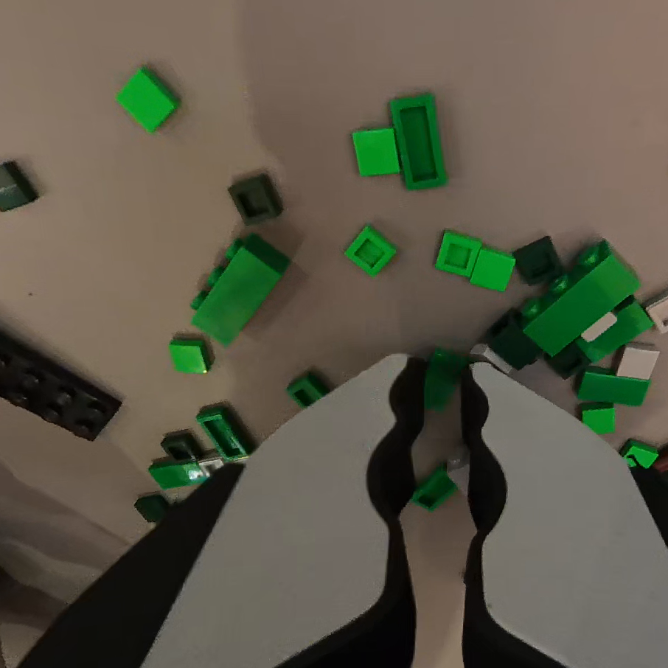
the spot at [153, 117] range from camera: 12.4 cm
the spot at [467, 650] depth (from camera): 7.1 cm
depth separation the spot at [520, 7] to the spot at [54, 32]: 2.2 cm
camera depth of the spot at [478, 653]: 6.5 cm
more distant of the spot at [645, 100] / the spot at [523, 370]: the spot at [523, 370]
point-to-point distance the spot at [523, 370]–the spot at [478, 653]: 8.3 cm
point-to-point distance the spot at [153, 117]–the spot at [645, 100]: 9.0 cm
